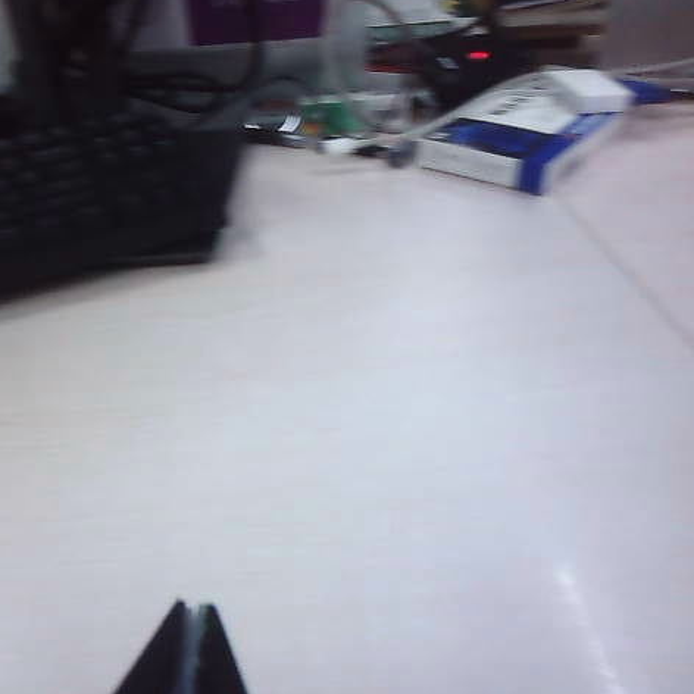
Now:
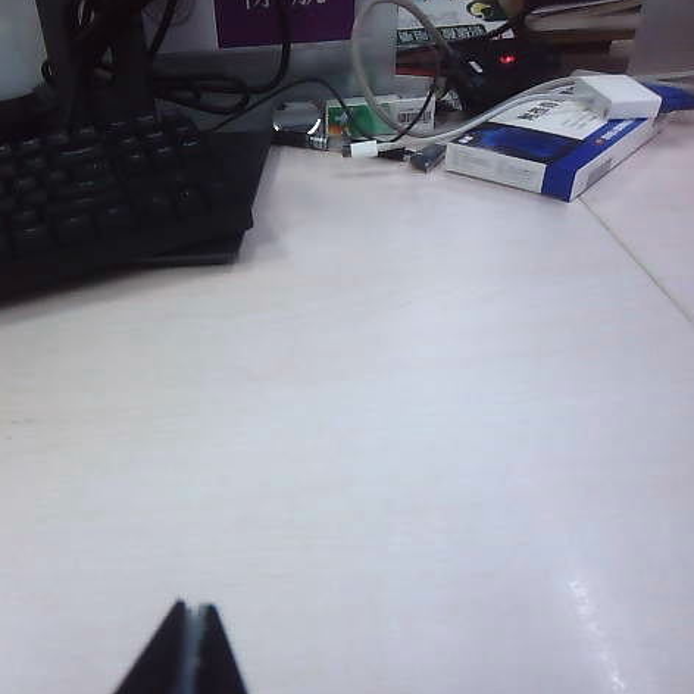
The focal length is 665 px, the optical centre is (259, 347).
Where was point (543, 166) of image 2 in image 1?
[516, 161]
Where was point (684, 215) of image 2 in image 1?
[653, 207]
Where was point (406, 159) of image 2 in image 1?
[380, 156]
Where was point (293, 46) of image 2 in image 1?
[265, 44]
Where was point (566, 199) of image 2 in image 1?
[540, 193]
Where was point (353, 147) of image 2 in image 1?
[327, 144]
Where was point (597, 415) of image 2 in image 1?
[573, 404]
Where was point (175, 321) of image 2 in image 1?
[154, 320]
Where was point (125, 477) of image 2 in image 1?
[107, 478]
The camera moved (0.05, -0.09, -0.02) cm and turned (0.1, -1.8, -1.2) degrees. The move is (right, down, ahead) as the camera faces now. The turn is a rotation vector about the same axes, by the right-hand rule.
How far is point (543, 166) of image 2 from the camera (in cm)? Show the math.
Same point in image 1: (516, 161)
Lens distortion: small
Without the rotation = (516, 161) rotated by (-0.1, 1.8, 1.2) degrees = (544, 166)
Parallax in x = 544 - 543 = 1 px, too small to triangulate
Depth: about 45.0 cm
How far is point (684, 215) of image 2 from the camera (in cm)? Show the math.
Same point in image 1: (653, 207)
Lens distortion: small
Without the rotation = (653, 207) rotated by (-0.1, 1.8, 1.2) degrees = (685, 214)
Parallax in x = 685 - 684 = 1 px, too small to triangulate
Depth: about 42.7 cm
